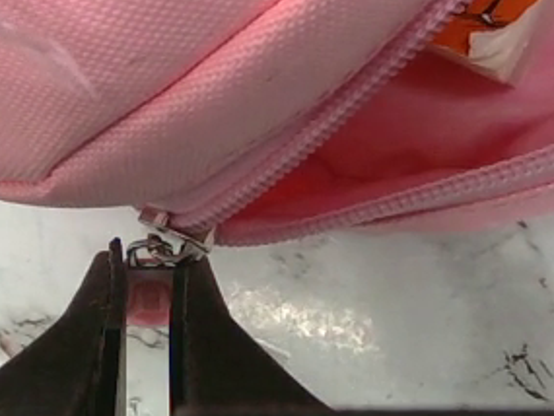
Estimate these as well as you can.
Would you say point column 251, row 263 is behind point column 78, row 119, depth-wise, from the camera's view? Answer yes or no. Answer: Yes.
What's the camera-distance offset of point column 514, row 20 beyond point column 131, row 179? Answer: I'd say 4.6 cm.
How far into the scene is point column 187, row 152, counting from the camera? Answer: I'd say 9.0 cm.
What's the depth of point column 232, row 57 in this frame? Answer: Maybe 7.9 cm.
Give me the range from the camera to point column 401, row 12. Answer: The camera is 8.0 cm from point column 401, row 12.
